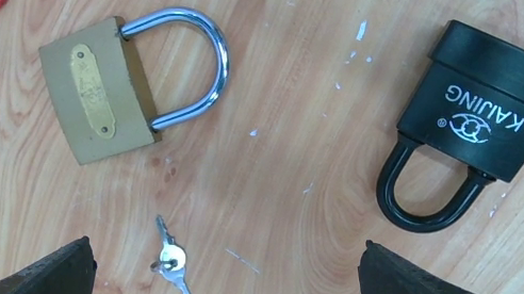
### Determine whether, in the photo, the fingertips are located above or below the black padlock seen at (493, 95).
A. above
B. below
B.

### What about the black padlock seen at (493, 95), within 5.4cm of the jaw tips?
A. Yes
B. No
B.

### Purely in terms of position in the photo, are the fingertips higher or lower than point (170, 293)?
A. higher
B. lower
A.

